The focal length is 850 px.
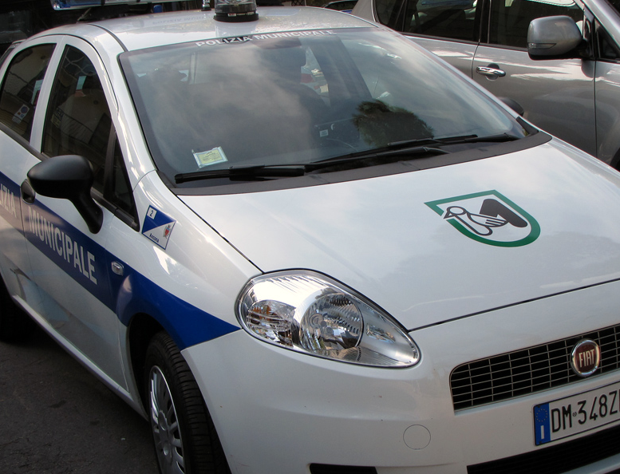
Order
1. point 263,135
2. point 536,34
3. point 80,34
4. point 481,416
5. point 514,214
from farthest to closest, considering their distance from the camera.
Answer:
point 536,34 → point 80,34 → point 263,135 → point 514,214 → point 481,416

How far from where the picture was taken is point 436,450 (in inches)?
92.0

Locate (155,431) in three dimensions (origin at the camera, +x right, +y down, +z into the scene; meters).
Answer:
(-0.54, 0.68, 2.99)

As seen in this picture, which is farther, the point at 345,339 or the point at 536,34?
the point at 536,34

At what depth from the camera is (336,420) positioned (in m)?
2.33

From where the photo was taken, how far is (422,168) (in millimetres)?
3107

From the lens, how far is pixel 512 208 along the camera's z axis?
111 inches

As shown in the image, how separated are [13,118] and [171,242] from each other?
2.03m

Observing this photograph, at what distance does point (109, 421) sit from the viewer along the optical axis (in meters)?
3.82

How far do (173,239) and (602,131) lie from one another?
2.84 m

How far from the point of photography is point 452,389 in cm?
232

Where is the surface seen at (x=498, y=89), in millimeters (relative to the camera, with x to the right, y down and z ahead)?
(1207, -944, 5430)

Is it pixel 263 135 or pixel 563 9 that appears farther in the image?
pixel 563 9

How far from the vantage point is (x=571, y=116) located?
4893 millimetres

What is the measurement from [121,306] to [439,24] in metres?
3.91

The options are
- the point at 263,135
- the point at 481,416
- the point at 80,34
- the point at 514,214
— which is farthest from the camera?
the point at 80,34

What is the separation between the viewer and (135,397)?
125 inches

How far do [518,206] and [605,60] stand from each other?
2.23m

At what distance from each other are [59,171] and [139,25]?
44.9 inches

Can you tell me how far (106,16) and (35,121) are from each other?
1.10m

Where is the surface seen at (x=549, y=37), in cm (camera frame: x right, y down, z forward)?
(131, -109, 464)

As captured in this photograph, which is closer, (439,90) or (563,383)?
(563,383)

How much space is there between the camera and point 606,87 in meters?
4.62
